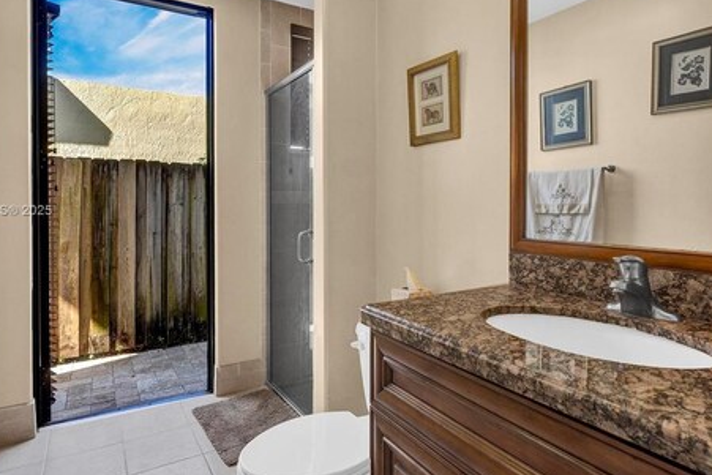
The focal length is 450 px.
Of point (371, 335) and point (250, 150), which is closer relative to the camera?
point (371, 335)

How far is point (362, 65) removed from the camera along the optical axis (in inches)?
80.0

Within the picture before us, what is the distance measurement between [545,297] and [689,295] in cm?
33

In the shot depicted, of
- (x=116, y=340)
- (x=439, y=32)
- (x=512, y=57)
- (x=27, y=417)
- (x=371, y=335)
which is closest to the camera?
(x=371, y=335)

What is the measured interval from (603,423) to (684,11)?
938 mm

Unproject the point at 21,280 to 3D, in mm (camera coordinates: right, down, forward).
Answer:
(-1728, 215, 2322)

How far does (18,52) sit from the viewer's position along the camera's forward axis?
224 cm

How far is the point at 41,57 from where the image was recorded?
2384 mm

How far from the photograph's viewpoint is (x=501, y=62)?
145cm

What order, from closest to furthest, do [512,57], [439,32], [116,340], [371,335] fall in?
[371,335] → [512,57] → [439,32] → [116,340]

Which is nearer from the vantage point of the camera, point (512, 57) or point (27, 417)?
point (512, 57)

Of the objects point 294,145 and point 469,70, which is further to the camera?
point 294,145

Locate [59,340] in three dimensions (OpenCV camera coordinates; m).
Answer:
(-2.09, 0.71, 3.18)

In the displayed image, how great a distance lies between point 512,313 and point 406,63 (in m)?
1.21

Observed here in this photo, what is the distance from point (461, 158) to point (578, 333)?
785mm

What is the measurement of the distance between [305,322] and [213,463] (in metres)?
0.80

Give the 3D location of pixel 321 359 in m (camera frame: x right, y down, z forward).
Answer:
(-0.16, 0.55, 2.08)

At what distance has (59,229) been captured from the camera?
3.15 meters

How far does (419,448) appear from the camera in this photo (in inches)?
37.2

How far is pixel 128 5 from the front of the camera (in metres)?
2.67

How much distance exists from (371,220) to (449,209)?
0.50 meters

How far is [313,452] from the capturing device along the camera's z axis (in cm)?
146

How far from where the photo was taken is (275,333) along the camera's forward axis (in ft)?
9.62
